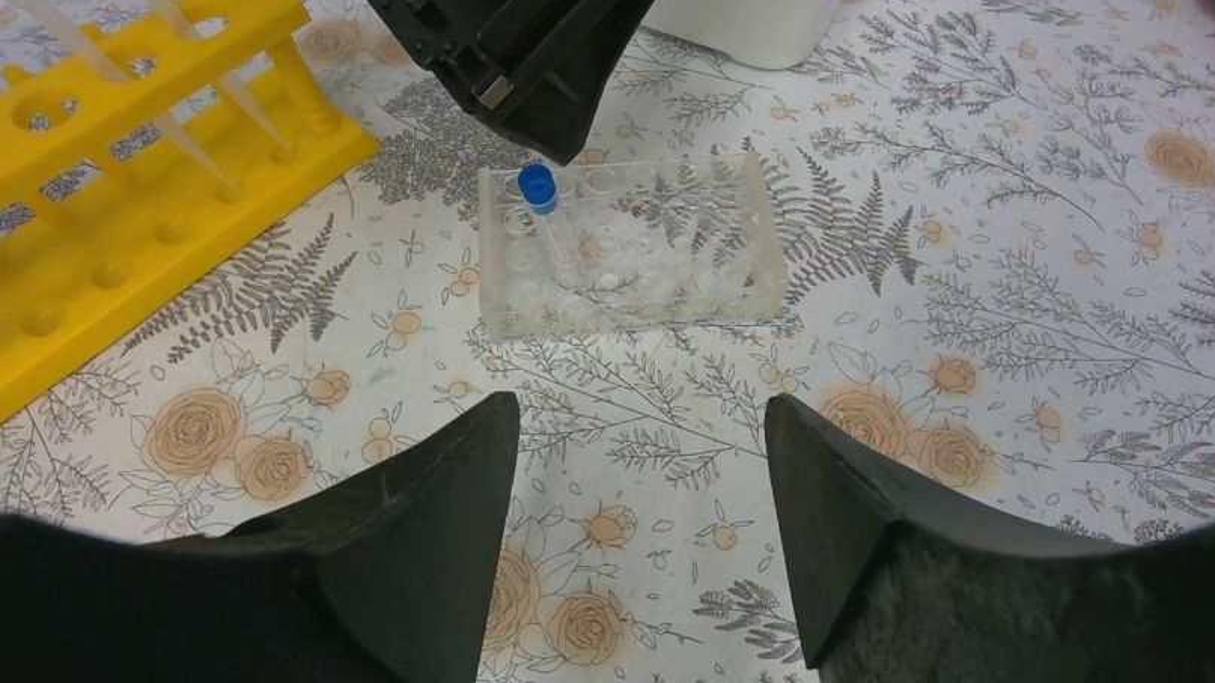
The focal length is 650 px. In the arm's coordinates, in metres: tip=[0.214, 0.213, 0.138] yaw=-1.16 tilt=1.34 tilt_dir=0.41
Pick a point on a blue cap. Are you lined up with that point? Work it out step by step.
Blue cap: pixel (538, 187)
Where the gripper would land if lowered vertically: (639, 520)
Offset right in the picture ≈ -0.038 m
Offset up in the picture ≈ 0.104 m
Picture right, in the arm's axes = (cos(yaw), sin(yaw)) = (cos(-1.16), sin(-1.16)) = (0.399, -0.917)
Picture up, in the arm's axes = (-sin(yaw), cos(yaw)) = (0.917, 0.399)
Move = offset right × picture right + offset up × picture up = -0.038 × (0.399, -0.917) + 0.104 × (0.917, 0.399) = (0.080, 0.076) m
Target = tip + move = (0.214, 0.213) + (0.080, 0.076) = (0.294, 0.289) m
Length of the move = √(0.080² + 0.076²) = 0.110 m
Lined up (within 0.02 m)? 0.110 ≥ 0.02, so no
